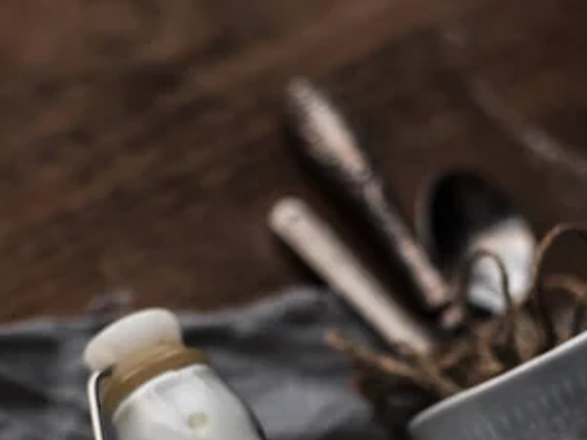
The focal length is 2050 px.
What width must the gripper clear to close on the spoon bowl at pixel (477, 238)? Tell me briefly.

It measures about 29 mm.

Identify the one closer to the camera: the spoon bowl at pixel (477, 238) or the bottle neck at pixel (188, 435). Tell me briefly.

Looks like the bottle neck.

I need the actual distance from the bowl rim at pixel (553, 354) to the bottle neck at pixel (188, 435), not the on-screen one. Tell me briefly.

I'd say 96 mm.

